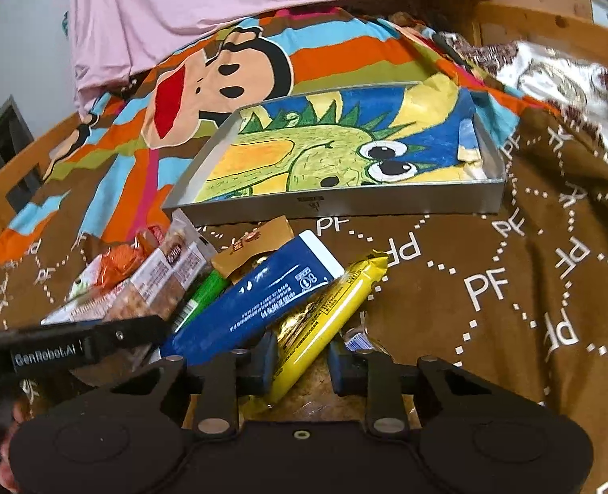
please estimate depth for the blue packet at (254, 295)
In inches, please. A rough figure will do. ~7in
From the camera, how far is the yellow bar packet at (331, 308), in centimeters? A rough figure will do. ~13cm
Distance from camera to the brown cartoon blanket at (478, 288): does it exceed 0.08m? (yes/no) Yes
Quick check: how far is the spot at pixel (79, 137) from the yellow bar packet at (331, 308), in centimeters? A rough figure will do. ~79cm
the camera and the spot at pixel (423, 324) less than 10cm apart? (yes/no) No
